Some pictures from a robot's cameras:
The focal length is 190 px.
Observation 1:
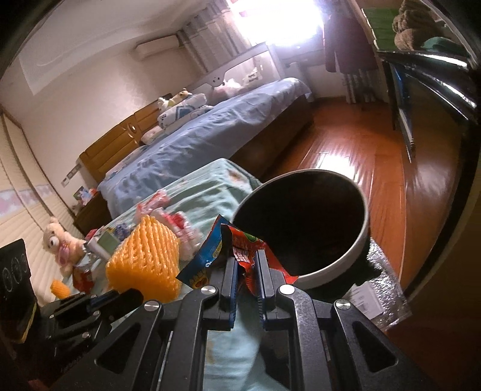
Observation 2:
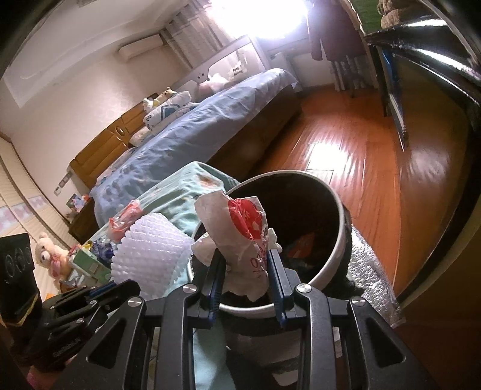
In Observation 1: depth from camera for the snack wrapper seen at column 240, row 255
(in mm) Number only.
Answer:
114
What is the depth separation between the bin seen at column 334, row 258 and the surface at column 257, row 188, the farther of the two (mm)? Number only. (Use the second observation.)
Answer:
139
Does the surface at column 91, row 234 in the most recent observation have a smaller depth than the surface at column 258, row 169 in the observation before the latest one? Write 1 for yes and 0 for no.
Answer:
0
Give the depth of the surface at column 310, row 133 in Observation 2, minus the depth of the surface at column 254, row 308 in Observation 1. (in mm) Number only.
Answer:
1005
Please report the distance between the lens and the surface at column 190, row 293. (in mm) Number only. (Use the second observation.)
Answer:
74
